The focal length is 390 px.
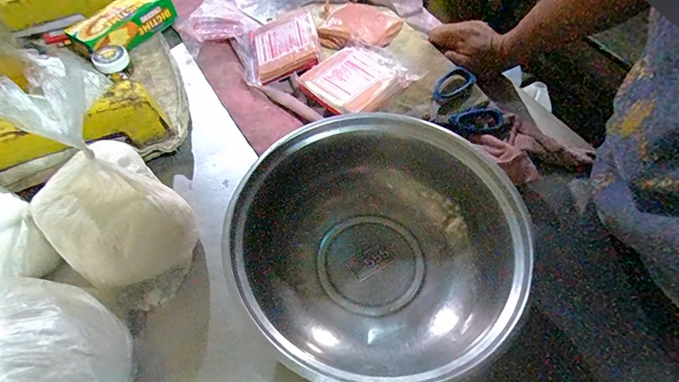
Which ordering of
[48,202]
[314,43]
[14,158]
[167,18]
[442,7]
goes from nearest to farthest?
[48,202] → [14,158] → [314,43] → [167,18] → [442,7]

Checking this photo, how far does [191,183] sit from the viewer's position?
48.9 cm

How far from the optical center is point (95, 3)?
64.7 centimetres

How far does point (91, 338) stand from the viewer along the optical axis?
29.5 centimetres

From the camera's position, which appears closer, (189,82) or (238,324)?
(238,324)

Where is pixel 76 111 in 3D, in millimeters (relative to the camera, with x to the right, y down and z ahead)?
(-223, -67, 326)

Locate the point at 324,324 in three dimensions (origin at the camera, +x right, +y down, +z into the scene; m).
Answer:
(-0.014, 0.132, 0.383)

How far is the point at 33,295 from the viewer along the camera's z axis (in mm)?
288

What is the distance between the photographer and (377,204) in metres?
0.457

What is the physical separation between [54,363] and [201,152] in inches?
12.32

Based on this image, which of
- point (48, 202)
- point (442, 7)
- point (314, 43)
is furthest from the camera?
point (442, 7)

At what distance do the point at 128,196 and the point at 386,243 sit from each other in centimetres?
27.1

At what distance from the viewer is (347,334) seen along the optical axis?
0.380 meters

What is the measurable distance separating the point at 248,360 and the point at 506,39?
0.549m

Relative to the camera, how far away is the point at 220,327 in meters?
0.385

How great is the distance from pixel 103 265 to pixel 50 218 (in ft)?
0.233

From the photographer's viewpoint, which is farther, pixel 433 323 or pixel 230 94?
pixel 230 94

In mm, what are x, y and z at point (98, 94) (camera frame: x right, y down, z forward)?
(-214, -85, 342)

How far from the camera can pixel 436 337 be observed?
36.8 cm

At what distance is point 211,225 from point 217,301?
0.316 feet

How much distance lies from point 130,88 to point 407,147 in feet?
1.124

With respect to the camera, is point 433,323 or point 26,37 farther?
point 26,37

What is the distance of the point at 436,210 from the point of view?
0.455 m
